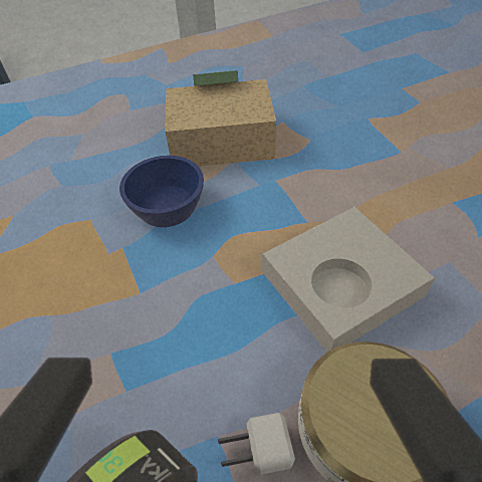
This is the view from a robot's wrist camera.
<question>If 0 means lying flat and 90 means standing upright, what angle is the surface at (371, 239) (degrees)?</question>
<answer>approx. 0 degrees</answer>
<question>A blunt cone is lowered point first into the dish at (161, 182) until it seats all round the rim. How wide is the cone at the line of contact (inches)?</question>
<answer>approx. 2.6in</answer>
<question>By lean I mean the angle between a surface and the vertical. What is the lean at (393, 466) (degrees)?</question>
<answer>approx. 90 degrees</answer>
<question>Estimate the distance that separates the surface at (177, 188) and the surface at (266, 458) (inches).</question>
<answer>approx. 9.9in</answer>
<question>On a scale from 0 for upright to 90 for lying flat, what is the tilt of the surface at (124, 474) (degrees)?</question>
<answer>approx. 67 degrees</answer>
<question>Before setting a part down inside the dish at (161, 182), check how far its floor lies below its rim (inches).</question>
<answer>approx. 1.0in</answer>
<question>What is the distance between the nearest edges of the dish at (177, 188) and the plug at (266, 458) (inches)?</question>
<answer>approx. 6.8in</answer>
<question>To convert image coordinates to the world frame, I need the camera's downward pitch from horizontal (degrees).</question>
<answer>approx. 50 degrees</answer>
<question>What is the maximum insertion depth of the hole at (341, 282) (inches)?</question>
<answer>approx. 0.5in</answer>
